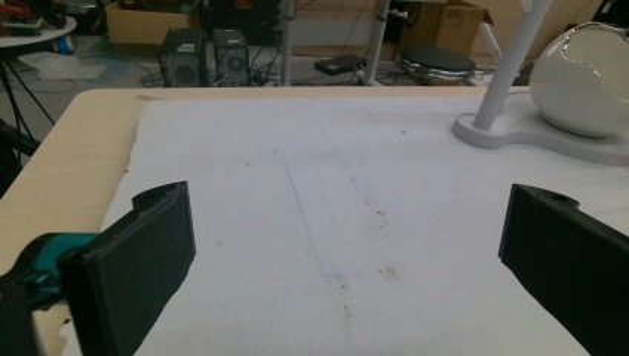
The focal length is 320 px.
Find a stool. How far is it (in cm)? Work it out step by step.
Position in the image: (429, 63)
Edges: (399, 65), (475, 65)
Apparent size = 475 − 399 = 76 px
Actual size ≈ 30.1 cm
Distance from the camera = focal length × actual size / apparent size = 320 × 30.1 / 76 = 126.7 cm
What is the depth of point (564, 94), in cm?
34.8
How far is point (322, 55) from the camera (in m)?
2.484
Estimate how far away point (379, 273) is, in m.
0.210
